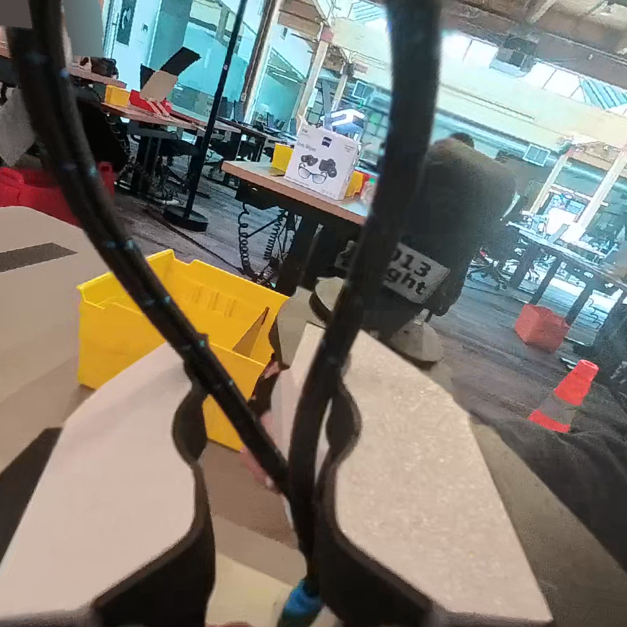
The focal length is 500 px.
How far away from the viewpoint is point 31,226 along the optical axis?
2.690ft

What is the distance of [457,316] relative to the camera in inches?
180.17

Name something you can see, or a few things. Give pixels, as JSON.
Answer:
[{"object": "black braided HDMI cable", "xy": [410, 38]}]

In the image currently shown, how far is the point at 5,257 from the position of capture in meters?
0.67

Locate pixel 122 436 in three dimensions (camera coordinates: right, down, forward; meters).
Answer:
(-0.035, 0.023, 0.084)

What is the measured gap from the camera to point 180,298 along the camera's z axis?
2.058ft

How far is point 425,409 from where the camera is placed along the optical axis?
97mm

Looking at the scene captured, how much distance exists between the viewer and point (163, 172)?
470.9cm

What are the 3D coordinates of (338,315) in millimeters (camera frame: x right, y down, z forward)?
(4, 1, 95)

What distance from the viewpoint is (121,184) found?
4.49m

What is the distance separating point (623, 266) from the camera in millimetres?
4738
